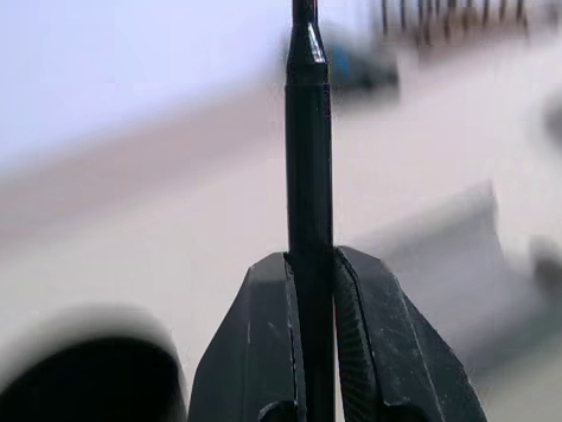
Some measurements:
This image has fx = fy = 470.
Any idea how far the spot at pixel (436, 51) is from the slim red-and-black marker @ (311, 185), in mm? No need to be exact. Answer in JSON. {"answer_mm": 646}
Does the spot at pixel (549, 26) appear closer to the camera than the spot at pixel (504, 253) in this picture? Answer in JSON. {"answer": false}
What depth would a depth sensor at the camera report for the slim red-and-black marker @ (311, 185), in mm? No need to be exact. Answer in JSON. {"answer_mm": 96}
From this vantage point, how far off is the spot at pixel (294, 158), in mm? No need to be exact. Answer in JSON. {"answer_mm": 96}
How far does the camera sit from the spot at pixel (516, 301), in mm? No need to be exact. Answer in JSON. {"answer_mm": 299}
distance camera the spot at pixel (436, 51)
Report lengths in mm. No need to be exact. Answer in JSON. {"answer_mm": 665}
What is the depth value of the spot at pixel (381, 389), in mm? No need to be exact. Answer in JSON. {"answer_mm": 60}
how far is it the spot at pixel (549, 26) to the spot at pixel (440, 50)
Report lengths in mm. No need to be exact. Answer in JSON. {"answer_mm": 169}
